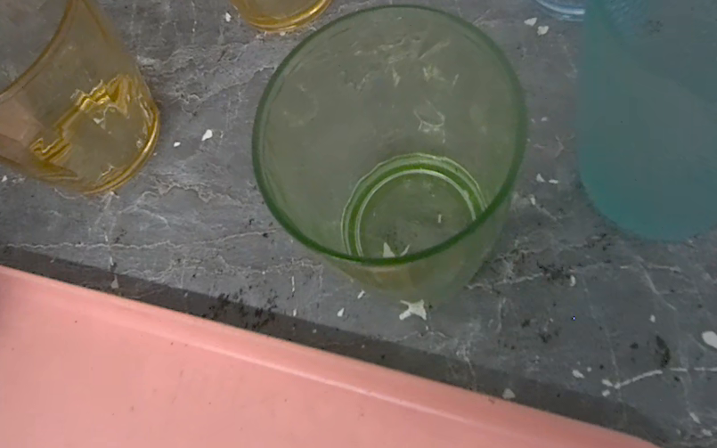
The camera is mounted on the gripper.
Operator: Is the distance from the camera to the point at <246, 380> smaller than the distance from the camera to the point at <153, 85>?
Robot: Yes.
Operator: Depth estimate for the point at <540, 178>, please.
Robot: Roughly 0.258 m.
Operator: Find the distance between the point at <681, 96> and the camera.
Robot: Roughly 0.140 m.
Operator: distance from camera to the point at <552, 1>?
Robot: Roughly 0.276 m.
